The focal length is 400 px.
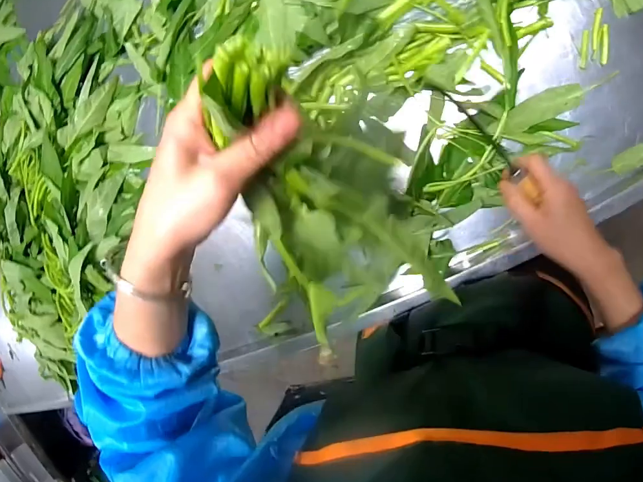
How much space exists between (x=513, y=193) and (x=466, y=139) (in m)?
0.128

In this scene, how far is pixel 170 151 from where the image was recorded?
0.653 ft

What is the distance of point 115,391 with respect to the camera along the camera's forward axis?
9.70 inches

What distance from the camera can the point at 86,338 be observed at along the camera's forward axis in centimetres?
26.6

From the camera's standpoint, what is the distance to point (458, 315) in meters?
0.388

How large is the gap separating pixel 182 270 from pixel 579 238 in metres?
0.314

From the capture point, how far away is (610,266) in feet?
0.917

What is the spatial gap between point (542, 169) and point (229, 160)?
0.898 ft

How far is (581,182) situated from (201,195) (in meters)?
0.452

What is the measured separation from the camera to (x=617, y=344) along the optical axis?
27.4 centimetres

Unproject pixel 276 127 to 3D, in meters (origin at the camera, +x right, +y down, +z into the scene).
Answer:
(-0.025, -0.060, 0.208)

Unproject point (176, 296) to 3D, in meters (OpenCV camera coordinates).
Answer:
(-0.098, 0.039, 0.255)

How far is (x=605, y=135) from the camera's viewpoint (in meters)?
0.391

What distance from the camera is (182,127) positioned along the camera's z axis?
0.197 meters

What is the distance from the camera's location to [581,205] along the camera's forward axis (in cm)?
30.2

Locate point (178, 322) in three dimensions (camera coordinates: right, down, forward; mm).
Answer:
(-102, 59, 267)
